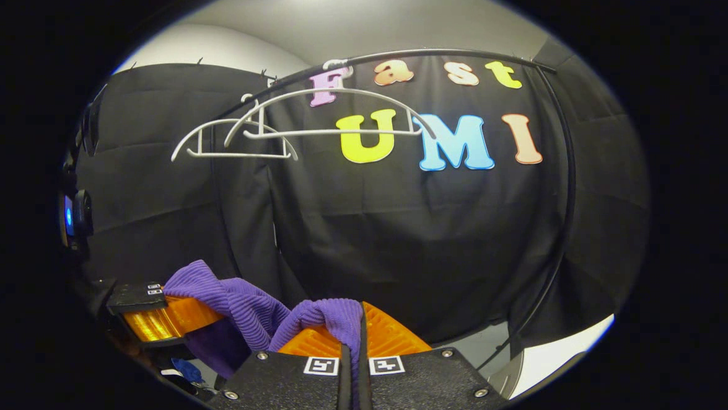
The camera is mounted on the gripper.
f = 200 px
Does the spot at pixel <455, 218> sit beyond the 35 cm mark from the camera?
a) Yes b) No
a
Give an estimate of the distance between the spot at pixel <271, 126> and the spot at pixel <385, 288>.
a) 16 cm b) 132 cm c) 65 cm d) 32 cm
b
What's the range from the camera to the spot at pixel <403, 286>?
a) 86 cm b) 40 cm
a
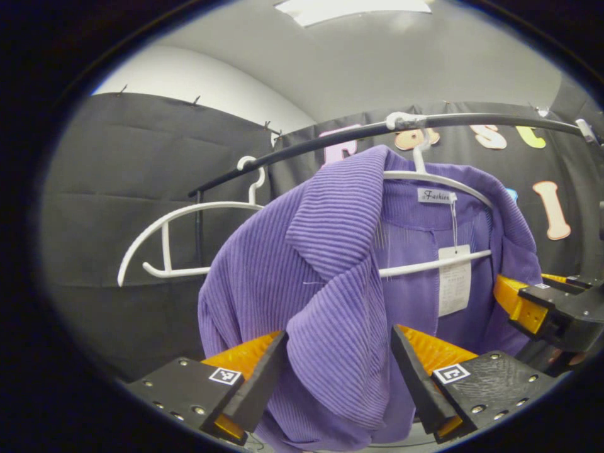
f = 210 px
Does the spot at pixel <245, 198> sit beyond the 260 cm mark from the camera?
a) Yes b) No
b
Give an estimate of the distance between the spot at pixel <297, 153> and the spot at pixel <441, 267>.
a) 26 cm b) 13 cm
a
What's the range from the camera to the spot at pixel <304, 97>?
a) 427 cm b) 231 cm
b
